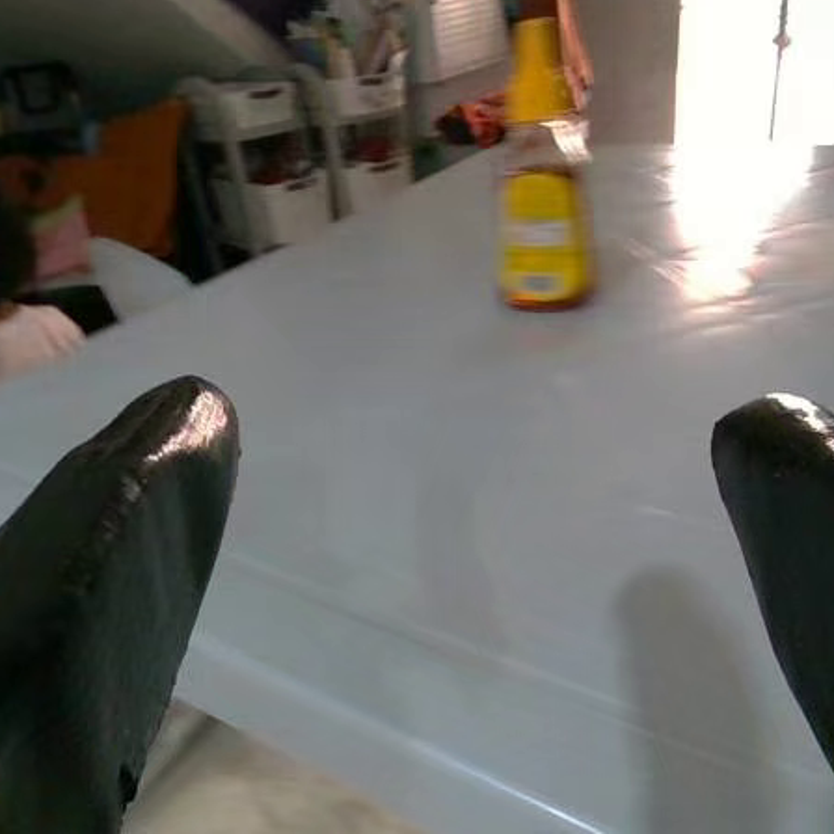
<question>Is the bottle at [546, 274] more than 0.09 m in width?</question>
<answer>no</answer>
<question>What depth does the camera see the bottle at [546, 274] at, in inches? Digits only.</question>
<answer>17</answer>
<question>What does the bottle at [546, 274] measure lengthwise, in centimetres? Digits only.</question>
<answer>16</answer>
